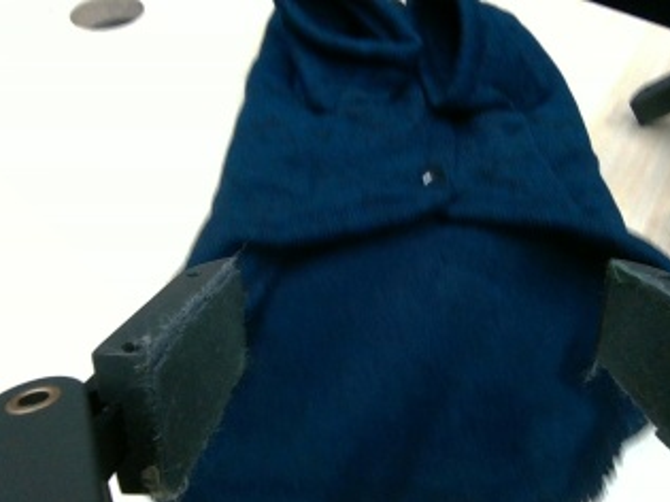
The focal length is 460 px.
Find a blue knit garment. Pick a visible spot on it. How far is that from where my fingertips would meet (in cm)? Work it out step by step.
Where the fingertips would meet: pixel (420, 286), depth: about 11.4 cm
Blue knit garment: pixel (415, 218), depth: about 21.4 cm
Forward = object depth - fingertip depth = 21.4 - 11.4 = 10.0 cm
Right of the fingertips: about 0.7 cm
Down from the fingertips: about -2.5 cm
Total distance = sqrt(forward^2 + right^2 + down^2) = sqrt(10.0^2 + 0.7^2 + (-2.5)^2) = 10.3 cm
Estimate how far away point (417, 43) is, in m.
0.254
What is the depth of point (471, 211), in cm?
21.7
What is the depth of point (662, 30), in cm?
35.7
